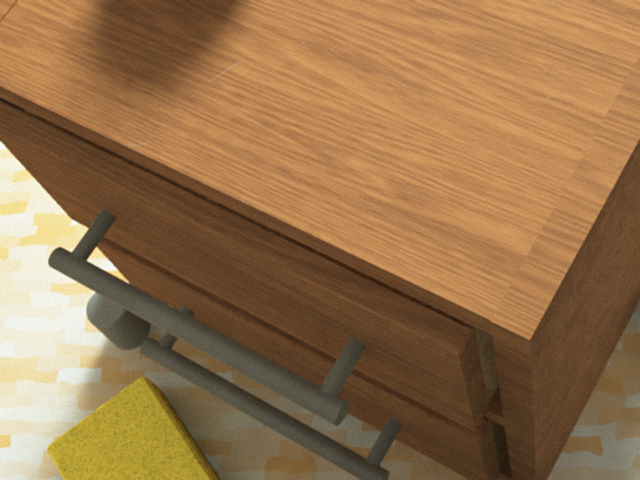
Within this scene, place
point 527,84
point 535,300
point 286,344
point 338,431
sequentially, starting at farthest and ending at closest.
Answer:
point 338,431, point 286,344, point 527,84, point 535,300

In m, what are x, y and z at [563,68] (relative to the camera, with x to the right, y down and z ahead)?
(0.093, -0.065, 0.394)

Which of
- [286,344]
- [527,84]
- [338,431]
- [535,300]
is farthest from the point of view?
[338,431]

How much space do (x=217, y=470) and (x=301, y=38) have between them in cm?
30.2

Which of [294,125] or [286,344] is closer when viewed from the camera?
[294,125]

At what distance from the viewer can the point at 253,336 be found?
1.828 ft

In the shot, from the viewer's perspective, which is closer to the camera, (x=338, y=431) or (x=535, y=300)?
(x=535, y=300)

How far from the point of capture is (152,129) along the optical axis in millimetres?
419

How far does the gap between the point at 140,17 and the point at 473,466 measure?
10.96 inches

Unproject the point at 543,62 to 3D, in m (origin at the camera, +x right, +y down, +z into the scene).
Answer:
(0.086, -0.068, 0.397)

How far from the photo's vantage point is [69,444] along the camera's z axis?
2.023ft

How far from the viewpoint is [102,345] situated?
674 mm

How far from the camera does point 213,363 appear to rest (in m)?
0.65

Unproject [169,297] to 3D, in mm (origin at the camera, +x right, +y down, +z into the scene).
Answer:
(-87, 33, 596)

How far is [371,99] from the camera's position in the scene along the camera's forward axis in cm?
40.5

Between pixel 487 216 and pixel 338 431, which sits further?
pixel 338 431

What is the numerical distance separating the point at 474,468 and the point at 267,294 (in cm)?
16.4

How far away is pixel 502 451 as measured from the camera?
56.2 cm

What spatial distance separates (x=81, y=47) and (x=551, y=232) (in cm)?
21.6

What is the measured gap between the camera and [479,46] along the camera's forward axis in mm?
405

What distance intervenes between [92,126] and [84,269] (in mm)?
77

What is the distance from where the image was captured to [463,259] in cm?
36.8

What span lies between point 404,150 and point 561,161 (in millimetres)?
58
